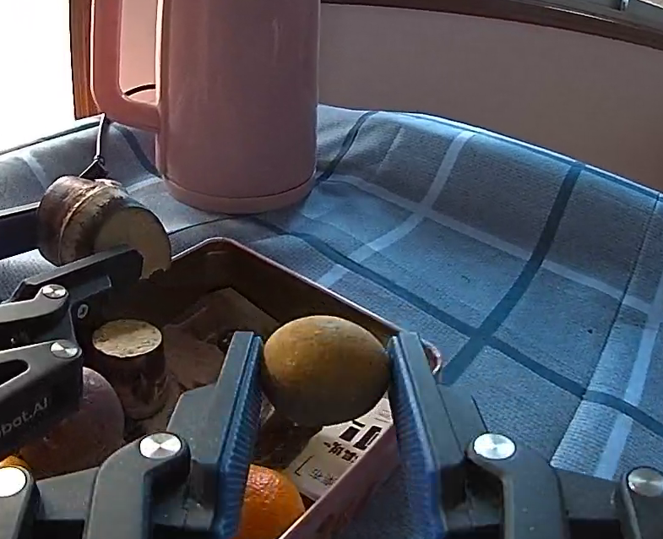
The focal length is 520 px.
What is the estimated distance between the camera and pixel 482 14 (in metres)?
1.188

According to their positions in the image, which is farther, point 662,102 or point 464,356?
point 662,102

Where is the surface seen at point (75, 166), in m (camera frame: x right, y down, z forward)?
(-0.228, -0.088, 0.415)

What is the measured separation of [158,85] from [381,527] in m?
0.356

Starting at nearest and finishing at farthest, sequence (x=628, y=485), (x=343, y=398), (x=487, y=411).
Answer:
(x=628, y=485) → (x=343, y=398) → (x=487, y=411)

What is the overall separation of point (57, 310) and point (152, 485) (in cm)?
8.1

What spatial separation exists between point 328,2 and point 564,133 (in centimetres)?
91.5

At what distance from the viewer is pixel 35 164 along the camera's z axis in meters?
0.395

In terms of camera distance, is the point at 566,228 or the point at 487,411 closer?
the point at 487,411

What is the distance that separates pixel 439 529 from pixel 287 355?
0.052 m

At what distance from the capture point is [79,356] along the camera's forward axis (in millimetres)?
118

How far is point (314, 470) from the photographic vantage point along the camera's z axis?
0.221m

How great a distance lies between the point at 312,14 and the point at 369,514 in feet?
1.125

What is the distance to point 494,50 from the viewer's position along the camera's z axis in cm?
125.9

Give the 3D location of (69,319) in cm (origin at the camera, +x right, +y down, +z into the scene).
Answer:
(-7.4, 1.6, 13.5)

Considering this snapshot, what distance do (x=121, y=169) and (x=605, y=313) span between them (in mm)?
418

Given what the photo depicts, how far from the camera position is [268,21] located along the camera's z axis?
343mm

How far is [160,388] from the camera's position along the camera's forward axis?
0.234m

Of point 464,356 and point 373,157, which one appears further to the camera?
point 373,157

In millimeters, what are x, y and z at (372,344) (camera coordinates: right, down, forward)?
(9, 17, 113)

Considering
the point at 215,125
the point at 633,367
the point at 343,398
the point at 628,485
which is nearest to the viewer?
the point at 628,485

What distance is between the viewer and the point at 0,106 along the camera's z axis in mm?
964

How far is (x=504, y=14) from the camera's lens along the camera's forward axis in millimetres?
1209
